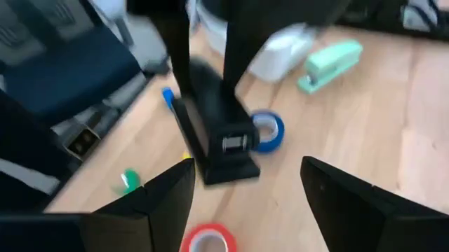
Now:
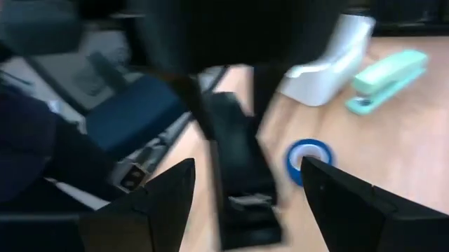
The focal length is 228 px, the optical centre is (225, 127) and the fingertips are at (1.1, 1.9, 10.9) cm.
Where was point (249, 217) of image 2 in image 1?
[230, 157]
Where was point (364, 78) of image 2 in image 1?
[315, 60]
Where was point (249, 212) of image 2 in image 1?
[230, 153]
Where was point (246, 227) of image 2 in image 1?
[227, 165]
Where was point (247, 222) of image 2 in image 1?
[227, 162]
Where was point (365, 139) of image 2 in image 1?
[310, 114]
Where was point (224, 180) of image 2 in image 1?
[207, 125]
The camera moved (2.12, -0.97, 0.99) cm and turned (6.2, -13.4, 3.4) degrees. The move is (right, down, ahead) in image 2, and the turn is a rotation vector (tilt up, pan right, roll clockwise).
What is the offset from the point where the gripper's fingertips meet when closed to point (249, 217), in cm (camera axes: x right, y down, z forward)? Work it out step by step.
Match in image 1: (230, 157)
Lens distortion: small
Without the rotation = (230, 157) rotated by (-6.2, 13.4, -3.4) degrees = (288, 182)
Disparity in x = 288 - 249 = 39 px
Pixels from centre = 288 - 225 = 63 px
Depth = (focal length · move right - pixels from centre · move ahead) / disparity = (228 · 2.12 - 63 · 0.99) / 39 = (483.36 - 62.37) / 39 = 420.99 / 39 = 10.8 cm
Right of the camera = (x - centre x) · depth / focal length = (249 - 225) · 10.8 / 228 = 1.1 cm
Down from the camera = (y - centre y) · depth / focal length = (217 - 127) · 10.8 / 228 = 4.3 cm
From the fingertips = (right, down, depth) - fingertips = (1.1, 4.3, 10.8) - (1.1, 1.9, 10.9) = (0.0, 2.4, -0.1) cm
Would closing now pinch that exact spot? no
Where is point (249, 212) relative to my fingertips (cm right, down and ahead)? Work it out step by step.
Match in image 1: (230, 153)
Lens distortion: small
Without the rotation = (230, 153) rotated by (-6.2, 13.4, -3.4) degrees = (288, 178)
Disparity in x = 288 - 249 = 39 px
Pixels from centre = 288 - 225 = 63 px
Depth = (focal length · move right - pixels from centre · move ahead) / disparity = (228 · 2.12 - 63 · 0.99) / 39 = (483.36 - 62.37) / 39 = 420.99 / 39 = 10.8 cm
Right of the camera = (x - centre x) · depth / focal length = (249 - 225) · 10.8 / 228 = 1.1 cm
Down from the camera = (y - centre y) · depth / focal length = (212 - 127) · 10.8 / 228 = 4.0 cm
From the fingertips = (right, down, depth) - fingertips = (1.1, 4.0, 10.8) - (1.1, 1.9, 10.9) = (0.0, 2.1, -0.1) cm
Would closing now pinch that exact spot? no
